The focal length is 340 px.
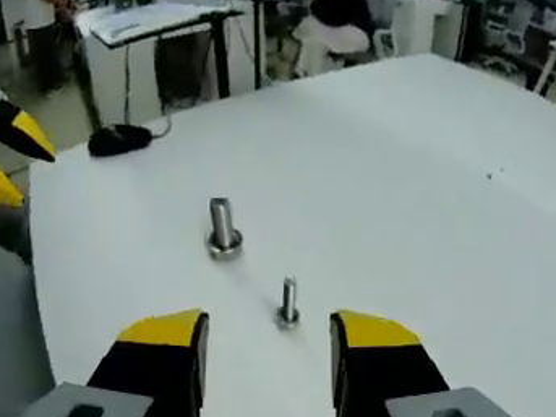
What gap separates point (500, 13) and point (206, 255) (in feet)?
16.427

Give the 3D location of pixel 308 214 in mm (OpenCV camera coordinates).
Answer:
(36, 8, 397)

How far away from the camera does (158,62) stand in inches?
77.45

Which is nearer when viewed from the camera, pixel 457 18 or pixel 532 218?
pixel 532 218

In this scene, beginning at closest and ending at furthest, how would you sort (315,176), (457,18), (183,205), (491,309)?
(491,309), (183,205), (315,176), (457,18)

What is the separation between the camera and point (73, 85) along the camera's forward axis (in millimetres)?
3178

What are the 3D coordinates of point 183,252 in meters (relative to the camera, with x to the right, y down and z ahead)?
(-0.098, 0.048, 0.350)

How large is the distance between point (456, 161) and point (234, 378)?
0.439 meters

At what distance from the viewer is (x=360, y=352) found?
0.079 m

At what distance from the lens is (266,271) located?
1.086 ft

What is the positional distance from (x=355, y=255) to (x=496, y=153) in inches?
14.16

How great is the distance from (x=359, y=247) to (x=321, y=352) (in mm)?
130

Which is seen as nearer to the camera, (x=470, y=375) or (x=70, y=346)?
(x=470, y=375)

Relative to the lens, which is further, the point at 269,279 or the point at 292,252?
the point at 292,252

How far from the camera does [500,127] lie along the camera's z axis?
578 mm

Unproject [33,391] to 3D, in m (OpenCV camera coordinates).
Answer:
(-0.210, 0.174, 0.215)

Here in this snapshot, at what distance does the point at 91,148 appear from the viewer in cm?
49.8

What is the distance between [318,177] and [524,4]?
16.145 feet

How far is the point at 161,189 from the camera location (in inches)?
17.16

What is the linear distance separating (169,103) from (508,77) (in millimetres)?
3701

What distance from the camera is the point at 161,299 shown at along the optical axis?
0.302 metres

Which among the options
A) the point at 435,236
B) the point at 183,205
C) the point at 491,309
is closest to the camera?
the point at 491,309

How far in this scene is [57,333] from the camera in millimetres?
258
